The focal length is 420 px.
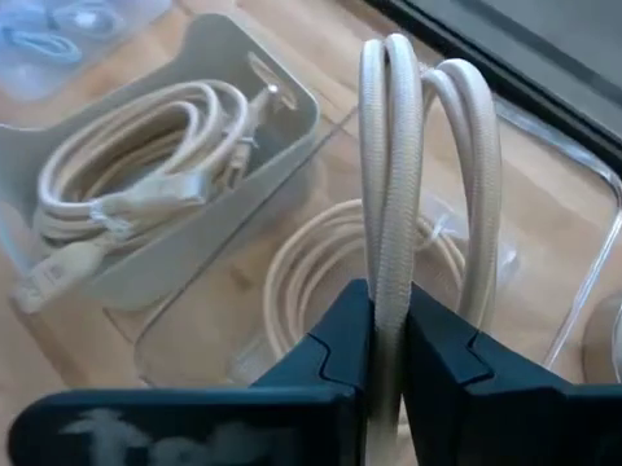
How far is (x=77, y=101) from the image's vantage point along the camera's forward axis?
388mm

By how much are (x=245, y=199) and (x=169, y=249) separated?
53mm

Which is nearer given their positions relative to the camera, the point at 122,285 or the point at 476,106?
the point at 476,106

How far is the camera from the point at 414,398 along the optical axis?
0.08 m

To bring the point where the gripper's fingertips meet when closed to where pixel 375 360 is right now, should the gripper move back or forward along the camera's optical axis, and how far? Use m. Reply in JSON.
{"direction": "back", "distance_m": 0.021}

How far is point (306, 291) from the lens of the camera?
30.4cm

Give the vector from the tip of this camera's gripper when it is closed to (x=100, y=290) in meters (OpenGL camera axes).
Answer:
(-0.133, -0.013, -0.129)

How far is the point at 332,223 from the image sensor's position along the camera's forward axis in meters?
0.32

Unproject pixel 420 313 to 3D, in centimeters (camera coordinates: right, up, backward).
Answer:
(2.2, -1.6, -8.3)

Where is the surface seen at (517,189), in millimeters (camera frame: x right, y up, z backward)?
(169, 36, -332)

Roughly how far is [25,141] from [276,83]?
172mm

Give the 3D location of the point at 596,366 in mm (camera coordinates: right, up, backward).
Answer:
(192, -90, -267)

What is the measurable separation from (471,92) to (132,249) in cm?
19.9

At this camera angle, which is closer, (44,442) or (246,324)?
(44,442)

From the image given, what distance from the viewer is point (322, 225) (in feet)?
1.04

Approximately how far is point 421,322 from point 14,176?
0.31 m

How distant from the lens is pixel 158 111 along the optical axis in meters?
0.31

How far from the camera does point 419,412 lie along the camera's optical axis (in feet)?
0.26

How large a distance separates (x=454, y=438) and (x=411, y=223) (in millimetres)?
41

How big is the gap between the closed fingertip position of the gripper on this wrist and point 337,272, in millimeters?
201

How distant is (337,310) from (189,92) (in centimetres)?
25.0

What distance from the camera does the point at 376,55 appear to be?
9.7 centimetres

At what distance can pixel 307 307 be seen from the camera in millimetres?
301

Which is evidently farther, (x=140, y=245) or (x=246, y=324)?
(x=246, y=324)

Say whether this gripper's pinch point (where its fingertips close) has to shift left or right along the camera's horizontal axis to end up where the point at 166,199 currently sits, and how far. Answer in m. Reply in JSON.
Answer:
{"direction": "left", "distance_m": 0.086}

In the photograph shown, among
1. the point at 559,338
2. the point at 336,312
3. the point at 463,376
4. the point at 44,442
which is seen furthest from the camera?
the point at 559,338

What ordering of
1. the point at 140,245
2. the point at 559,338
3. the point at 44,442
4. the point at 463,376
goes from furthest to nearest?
the point at 559,338 → the point at 140,245 → the point at 463,376 → the point at 44,442
